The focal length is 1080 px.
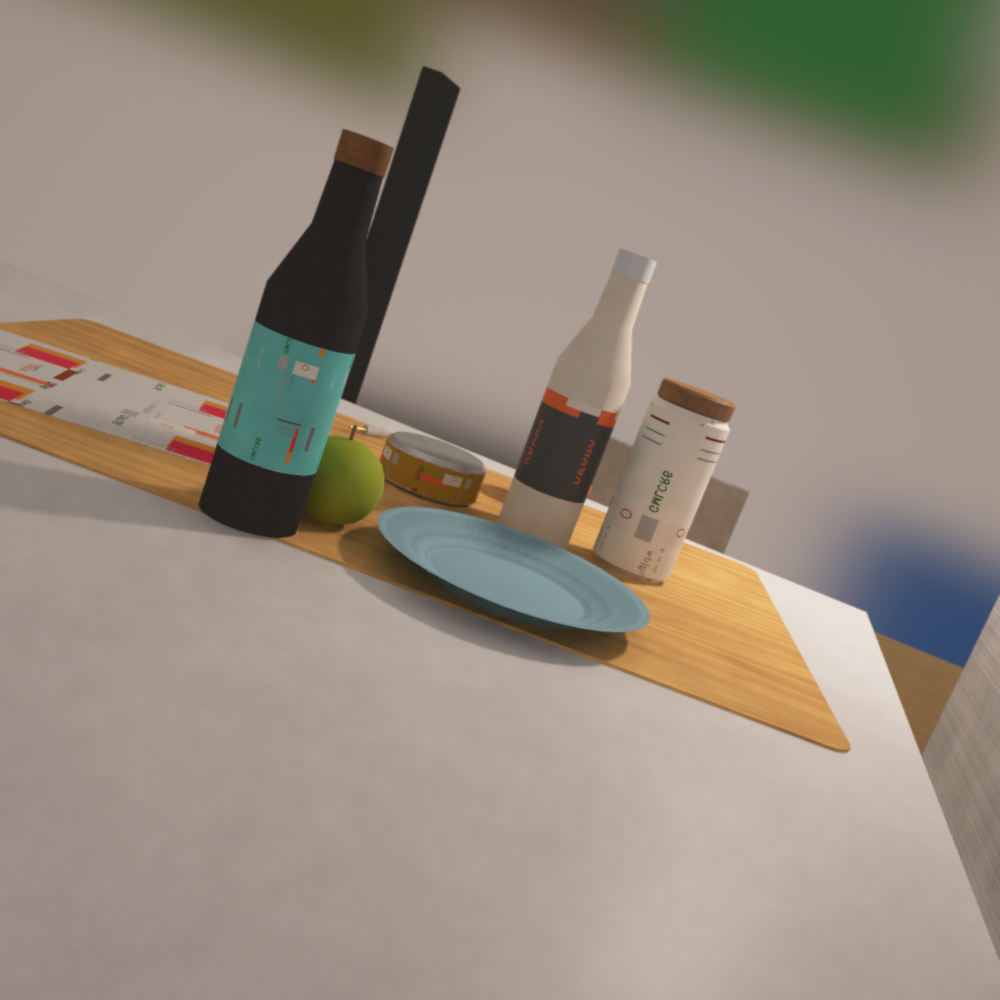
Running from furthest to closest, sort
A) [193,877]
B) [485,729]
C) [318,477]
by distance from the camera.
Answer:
1. [318,477]
2. [485,729]
3. [193,877]

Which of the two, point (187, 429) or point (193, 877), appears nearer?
point (193, 877)

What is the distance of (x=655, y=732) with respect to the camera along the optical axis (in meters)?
0.558

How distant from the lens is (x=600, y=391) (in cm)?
81.0

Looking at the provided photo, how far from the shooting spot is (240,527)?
62.2 cm

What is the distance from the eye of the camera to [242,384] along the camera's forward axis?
24.18 inches

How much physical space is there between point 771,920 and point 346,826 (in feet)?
0.557

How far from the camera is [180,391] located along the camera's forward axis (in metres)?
0.906

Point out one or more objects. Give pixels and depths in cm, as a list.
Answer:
- plate (512, 572): 72.4 cm

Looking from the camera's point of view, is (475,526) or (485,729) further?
(475,526)

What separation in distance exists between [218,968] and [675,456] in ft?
1.925

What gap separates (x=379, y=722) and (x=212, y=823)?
0.387 ft

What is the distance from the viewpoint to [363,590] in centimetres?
60.7

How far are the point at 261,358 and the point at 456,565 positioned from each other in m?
0.184

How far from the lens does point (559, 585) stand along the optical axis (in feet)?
2.407

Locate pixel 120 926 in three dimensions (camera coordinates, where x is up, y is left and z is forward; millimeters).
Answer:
(-114, 102, 289)

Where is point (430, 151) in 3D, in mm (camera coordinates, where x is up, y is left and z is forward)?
(1237, 247, 3841)

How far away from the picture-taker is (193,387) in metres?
0.939
